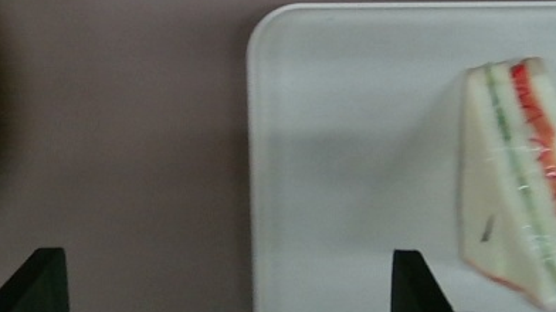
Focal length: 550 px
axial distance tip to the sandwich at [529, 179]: 0.143 m
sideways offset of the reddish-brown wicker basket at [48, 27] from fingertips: not found
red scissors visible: no
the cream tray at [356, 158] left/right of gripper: right
